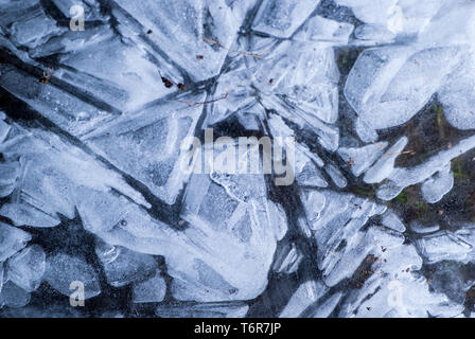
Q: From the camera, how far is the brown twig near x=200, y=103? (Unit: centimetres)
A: 31.8
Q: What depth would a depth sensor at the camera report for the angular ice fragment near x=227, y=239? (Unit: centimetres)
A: 33.2
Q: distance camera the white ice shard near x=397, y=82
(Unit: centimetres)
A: 31.9
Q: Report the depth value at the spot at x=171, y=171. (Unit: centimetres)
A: 32.2
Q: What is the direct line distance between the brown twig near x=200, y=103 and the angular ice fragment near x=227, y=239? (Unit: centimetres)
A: 11.2
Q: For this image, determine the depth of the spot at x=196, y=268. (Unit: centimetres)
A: 33.4
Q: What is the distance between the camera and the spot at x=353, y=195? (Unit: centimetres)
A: 33.8
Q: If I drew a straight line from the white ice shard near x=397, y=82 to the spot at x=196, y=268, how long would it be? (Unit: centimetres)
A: 21.9
